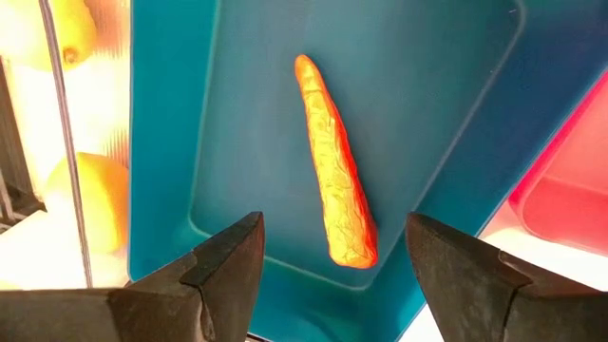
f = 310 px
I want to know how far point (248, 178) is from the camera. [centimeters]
24.1 centimeters
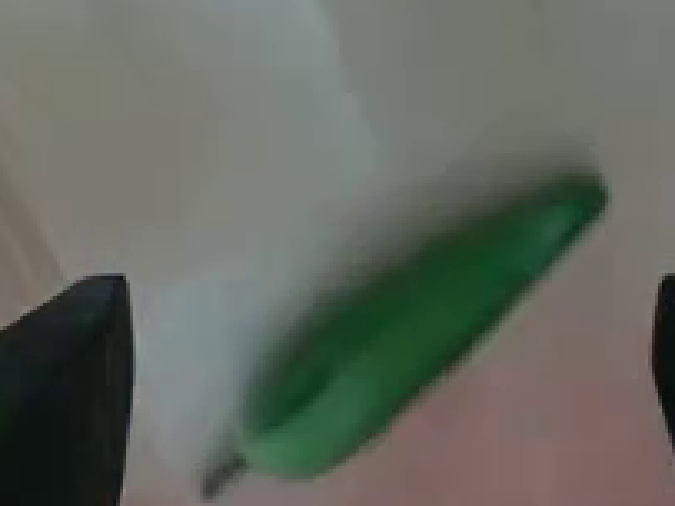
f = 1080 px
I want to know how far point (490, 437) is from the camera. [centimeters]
14.8 centimeters
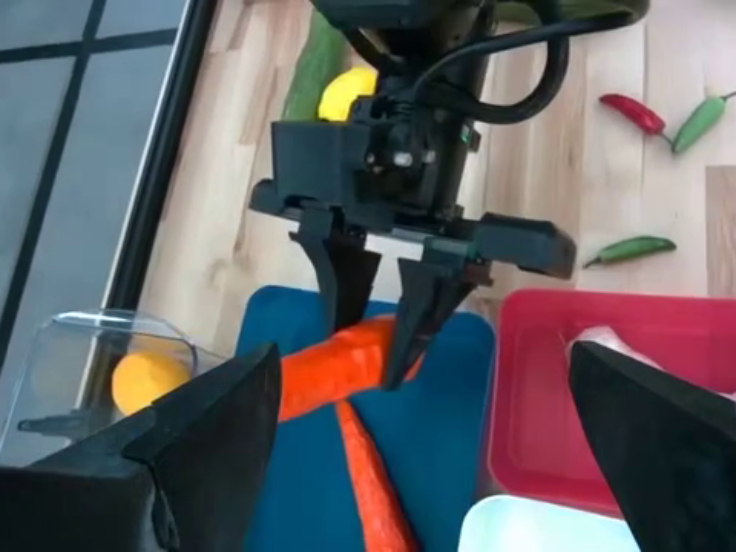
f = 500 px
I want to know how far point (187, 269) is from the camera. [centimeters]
48.8 centimeters
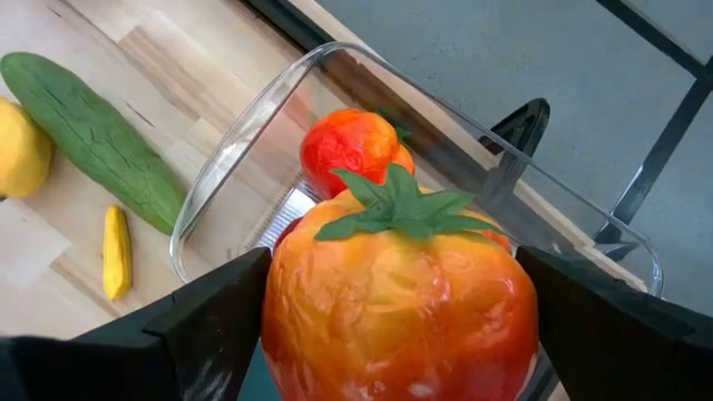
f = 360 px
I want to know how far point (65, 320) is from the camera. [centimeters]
25.3 centimeters
